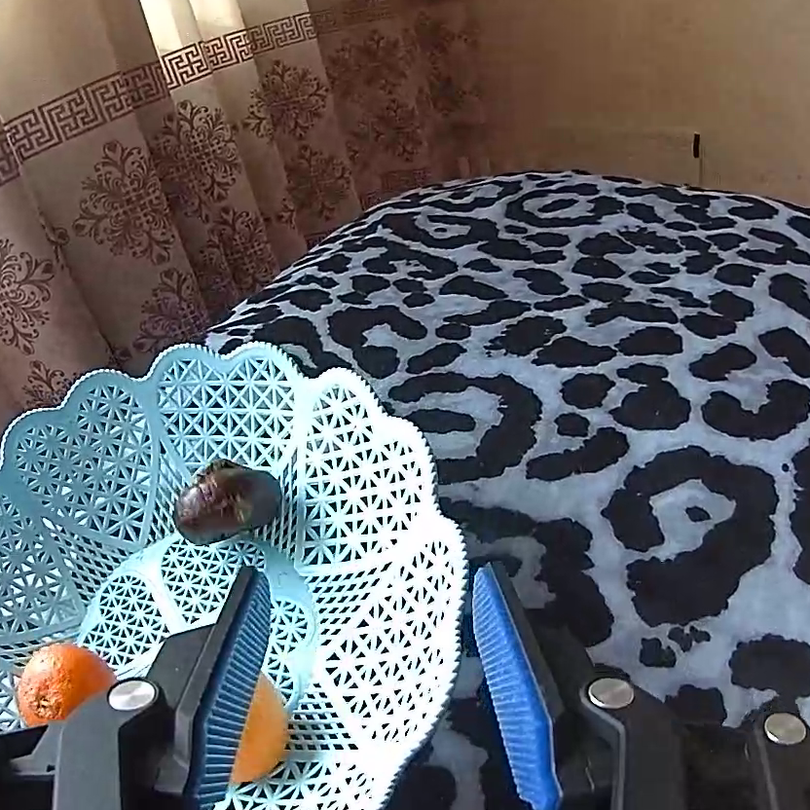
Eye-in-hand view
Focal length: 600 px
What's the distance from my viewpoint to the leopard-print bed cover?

0.223m

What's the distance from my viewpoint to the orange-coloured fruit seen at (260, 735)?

0.164m

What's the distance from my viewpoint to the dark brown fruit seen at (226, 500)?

0.224m

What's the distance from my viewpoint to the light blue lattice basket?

0.213m

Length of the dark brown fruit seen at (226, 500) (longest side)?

0.044m

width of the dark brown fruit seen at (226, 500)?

0.030m

